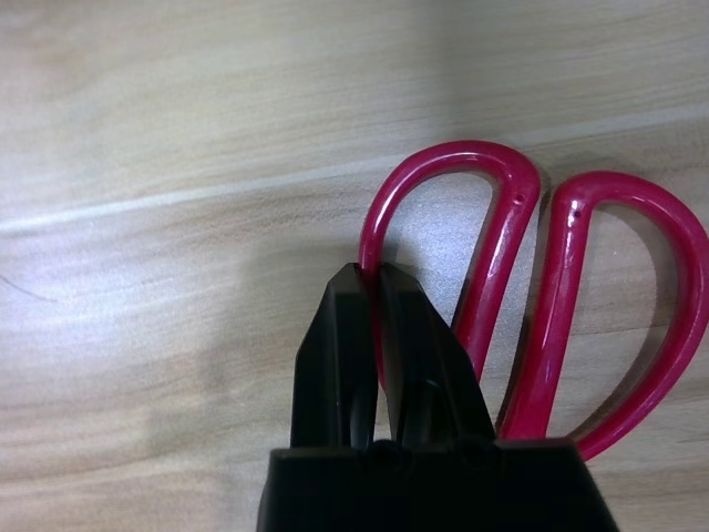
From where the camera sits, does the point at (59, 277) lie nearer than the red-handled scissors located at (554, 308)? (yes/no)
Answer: No
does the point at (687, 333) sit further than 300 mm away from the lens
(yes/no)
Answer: No
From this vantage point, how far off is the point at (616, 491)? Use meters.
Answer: 0.150 m
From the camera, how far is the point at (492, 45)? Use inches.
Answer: 5.5 in
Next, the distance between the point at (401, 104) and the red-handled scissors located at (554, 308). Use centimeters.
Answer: 8.1 cm
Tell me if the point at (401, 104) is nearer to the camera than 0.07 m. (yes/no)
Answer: No
